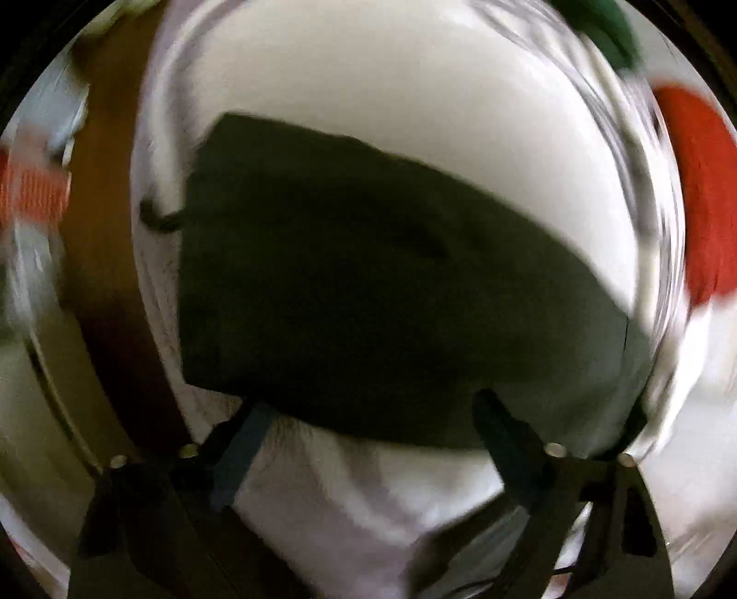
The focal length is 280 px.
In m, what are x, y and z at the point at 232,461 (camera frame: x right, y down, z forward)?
(-0.044, 0.048, 0.073)

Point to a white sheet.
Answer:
(392, 92)

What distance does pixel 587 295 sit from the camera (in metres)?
0.190

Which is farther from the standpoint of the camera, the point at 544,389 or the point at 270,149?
the point at 544,389

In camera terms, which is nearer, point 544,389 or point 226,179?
point 226,179

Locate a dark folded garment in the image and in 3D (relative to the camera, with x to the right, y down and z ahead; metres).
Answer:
(368, 286), at (-0.001, -0.011, 0.126)

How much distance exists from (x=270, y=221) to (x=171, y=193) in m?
0.056

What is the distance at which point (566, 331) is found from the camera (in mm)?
176

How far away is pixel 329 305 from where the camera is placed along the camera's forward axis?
0.121 metres

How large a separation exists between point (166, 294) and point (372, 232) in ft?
0.338

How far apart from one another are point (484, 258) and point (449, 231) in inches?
1.08

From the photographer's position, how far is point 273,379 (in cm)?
11.9

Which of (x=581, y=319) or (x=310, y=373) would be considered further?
(x=581, y=319)

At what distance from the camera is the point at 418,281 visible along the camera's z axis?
0.133 meters

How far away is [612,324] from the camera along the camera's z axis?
210mm

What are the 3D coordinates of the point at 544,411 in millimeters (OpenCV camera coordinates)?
(131, 76, 176)

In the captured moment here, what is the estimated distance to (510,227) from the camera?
155 millimetres

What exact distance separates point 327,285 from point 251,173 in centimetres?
6.2

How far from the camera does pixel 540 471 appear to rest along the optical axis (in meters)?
0.061
